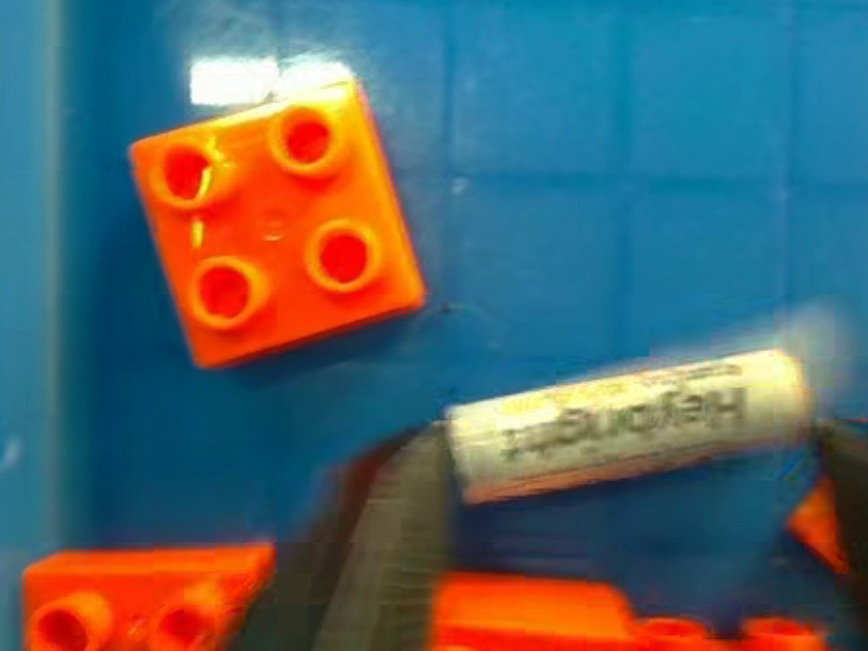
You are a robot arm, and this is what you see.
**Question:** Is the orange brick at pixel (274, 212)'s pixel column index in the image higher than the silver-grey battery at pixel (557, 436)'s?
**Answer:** no

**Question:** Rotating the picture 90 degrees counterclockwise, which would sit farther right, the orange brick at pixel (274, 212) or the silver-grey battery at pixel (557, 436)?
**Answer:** the silver-grey battery

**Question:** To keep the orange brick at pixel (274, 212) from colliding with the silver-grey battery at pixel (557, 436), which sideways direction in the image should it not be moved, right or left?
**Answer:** right

